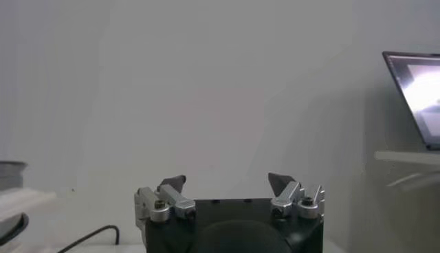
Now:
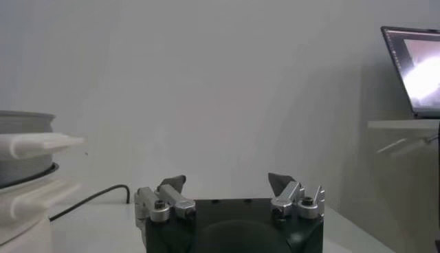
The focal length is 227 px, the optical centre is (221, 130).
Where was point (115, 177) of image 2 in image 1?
[105, 216]
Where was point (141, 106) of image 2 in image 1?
[133, 139]
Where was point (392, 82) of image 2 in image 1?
[397, 108]
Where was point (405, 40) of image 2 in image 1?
[409, 66]
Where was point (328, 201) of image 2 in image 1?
[336, 236]
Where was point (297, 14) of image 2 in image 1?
[295, 40]
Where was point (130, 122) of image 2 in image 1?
[122, 156]
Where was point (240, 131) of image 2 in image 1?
[239, 163]
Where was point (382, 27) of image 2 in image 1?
[384, 53]
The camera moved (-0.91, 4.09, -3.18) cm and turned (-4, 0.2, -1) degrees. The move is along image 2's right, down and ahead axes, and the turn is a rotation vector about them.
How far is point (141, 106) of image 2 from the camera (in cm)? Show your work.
Match in image 1: (133, 139)
Lens distortion: small
Corrected for the turn = (133, 139) rotated by (4, -0.2, 1) degrees = (132, 122)
Disparity in y = 122 - 106 = 16 px
Pixels from centre = 122 - 130 = -8 px
Depth = (focal length · move down - pixels from centre · move ahead) / disparity = (227 · 4.09 - (-8) · (-3.18)) / 16 = (928.43 - 25.44) / 16 = 902.99 / 16 = 56.4 cm
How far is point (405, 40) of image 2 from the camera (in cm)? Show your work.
Match in image 1: (409, 66)
Lens distortion: small
Corrected for the turn = (409, 66) rotated by (4, -0.2, 1) degrees = (413, 52)
Disparity in y = 52 - 40 = 12 px
Pixels from centre = 52 - 130 = -78 px
Depth = (focal length · move down - pixels from centre · move ahead) / disparity = (227 · 4.09 - (-78) · (-3.18)) / 12 = (928.43 - 248.04) / 12 = 680.39 / 12 = 56.7 cm
